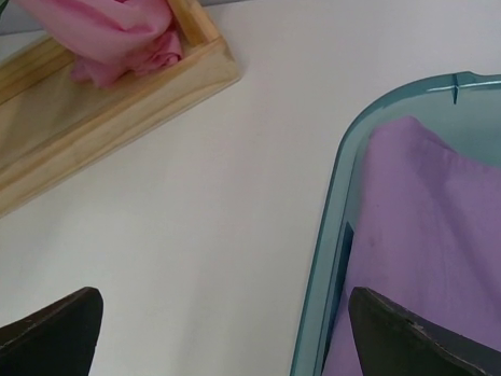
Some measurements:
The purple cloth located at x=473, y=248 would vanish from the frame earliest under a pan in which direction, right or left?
left

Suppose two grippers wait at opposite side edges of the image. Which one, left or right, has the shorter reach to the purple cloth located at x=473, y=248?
right

